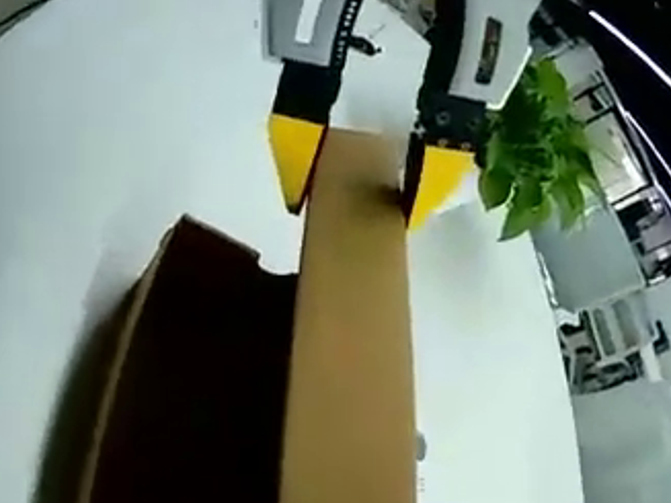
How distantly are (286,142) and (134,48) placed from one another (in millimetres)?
442

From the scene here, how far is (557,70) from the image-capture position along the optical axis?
527 millimetres

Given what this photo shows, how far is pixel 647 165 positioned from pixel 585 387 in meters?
3.48

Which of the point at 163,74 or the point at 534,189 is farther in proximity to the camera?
the point at 534,189

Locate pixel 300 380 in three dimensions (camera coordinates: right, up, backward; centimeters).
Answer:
(-1.1, -3.9, -12.6)

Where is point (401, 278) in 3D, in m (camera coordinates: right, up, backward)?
(0.025, -0.010, -0.163)

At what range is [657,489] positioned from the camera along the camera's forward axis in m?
0.65

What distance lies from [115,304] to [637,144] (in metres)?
6.22

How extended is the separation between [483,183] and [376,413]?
0.56 m

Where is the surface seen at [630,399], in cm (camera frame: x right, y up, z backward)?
(71.3, -30.8, -81.3)

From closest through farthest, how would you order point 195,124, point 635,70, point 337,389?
point 337,389 < point 195,124 < point 635,70

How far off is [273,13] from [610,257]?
178.7 centimetres

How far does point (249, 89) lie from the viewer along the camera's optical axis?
57.1 cm

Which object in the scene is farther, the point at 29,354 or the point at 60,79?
the point at 60,79

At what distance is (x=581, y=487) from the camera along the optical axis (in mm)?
694

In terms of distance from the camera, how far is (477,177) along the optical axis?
0.66 m

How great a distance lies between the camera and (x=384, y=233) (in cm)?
17.5

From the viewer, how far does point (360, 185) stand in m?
0.19

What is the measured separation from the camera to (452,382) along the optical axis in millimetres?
536

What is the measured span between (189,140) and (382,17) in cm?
118.7

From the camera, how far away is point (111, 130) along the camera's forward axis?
38.2cm

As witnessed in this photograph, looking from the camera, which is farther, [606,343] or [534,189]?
[606,343]

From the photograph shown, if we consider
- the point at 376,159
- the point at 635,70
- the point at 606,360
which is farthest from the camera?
the point at 635,70
